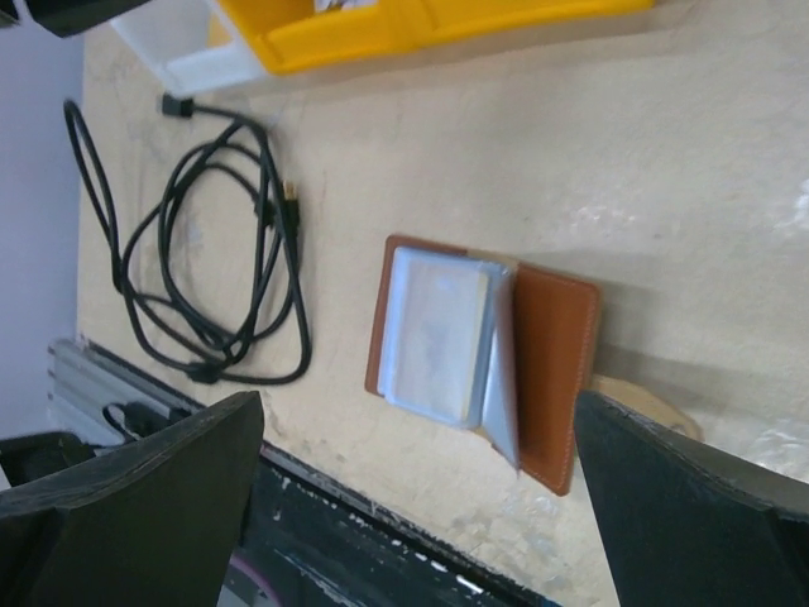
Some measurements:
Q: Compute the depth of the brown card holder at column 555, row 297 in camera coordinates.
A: Its depth is about 261 millimetres.
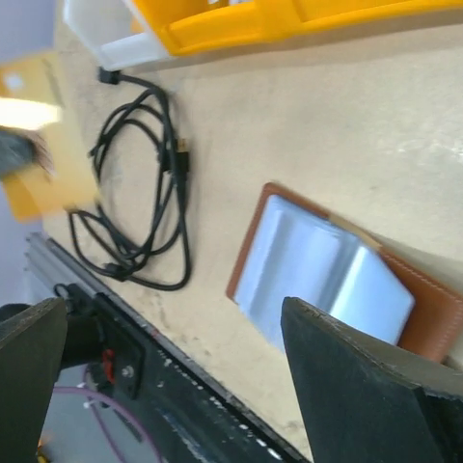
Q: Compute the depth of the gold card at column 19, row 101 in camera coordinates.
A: Its depth is about 228 millimetres.
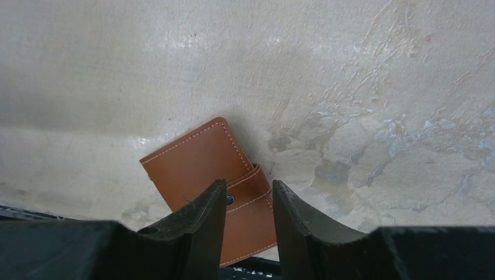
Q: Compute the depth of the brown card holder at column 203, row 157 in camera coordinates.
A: Its depth is about 176 millimetres.
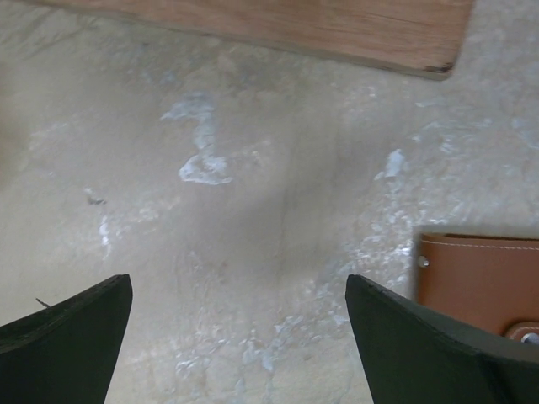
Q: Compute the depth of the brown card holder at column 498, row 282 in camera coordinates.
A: Its depth is about 197 millimetres.
